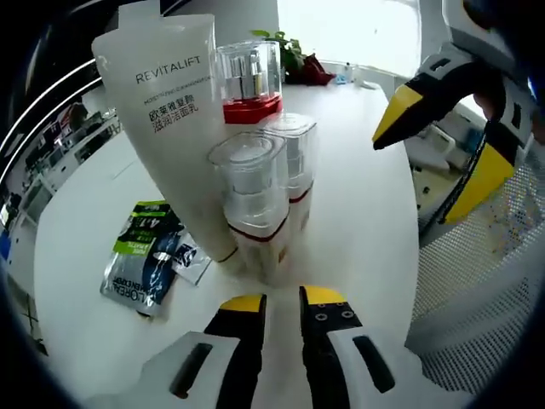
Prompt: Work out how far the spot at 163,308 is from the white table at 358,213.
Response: About 23.4 cm.

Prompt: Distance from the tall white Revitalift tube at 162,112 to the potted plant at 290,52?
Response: About 94.0 cm.

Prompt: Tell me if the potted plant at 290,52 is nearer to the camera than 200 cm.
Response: Yes.

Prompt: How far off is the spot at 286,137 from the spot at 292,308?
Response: About 12.8 cm.

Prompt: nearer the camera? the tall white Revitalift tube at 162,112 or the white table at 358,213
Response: The tall white Revitalift tube.

